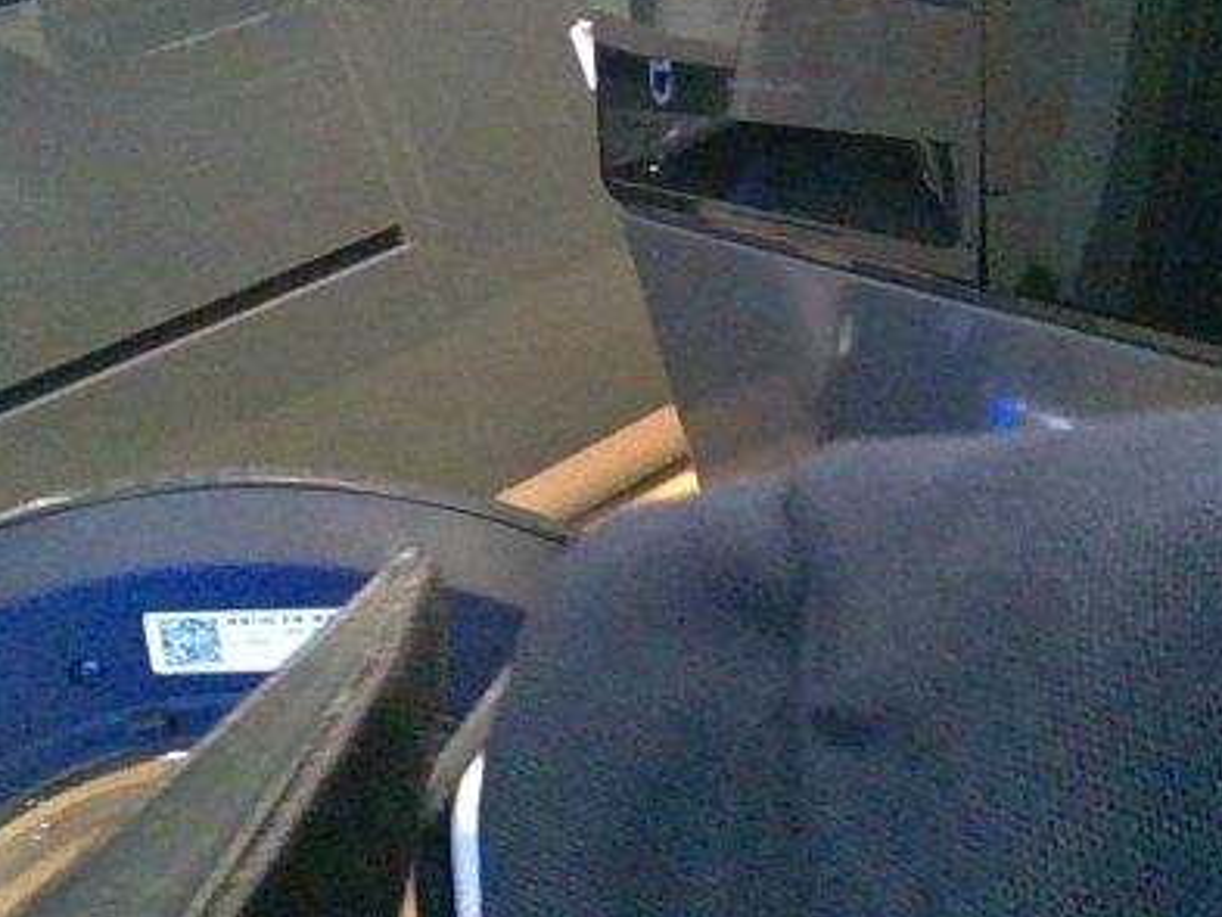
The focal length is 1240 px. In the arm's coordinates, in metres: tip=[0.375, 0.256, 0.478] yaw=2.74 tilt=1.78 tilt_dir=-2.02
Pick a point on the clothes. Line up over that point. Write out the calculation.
Clothes: at (1027, 772)
Where the gripper would land: (810, 677)
Gap right in the picture ≈ 0.014 m
Gap up in the picture ≈ -0.019 m
Picture right, in the arm's axes = (cos(yaw), sin(yaw)) = (cos(2.74), sin(2.74)) = (-0.920, 0.391)
Picture up, in the arm's axes = (-sin(yaw), cos(yaw)) = (-0.391, -0.920)
Move = gap right × picture right + gap up × picture up = 0.014 × (-0.920, 0.391) + (-0.019) × (-0.391, -0.920) = (-0.005, 0.023) m
New position = tip + move = (0.375, 0.256) + (-0.005, 0.023) = (0.370, 0.279) m
Length of the move = √((-0.005)² + 0.023²) = 0.024 m
Lined up before moving (within 0.02 m)? 0.024 ≥ 0.02, so no
